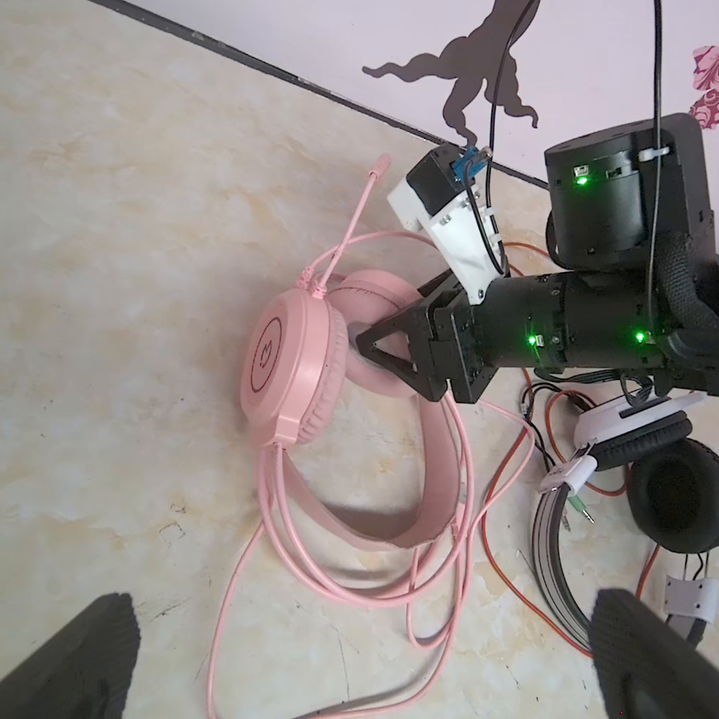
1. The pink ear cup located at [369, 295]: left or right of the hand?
right
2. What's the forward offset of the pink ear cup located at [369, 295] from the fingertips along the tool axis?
0.287 meters
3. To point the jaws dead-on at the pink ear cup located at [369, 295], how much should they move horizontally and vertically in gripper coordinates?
right: 0.012 meters and down: 0.048 meters
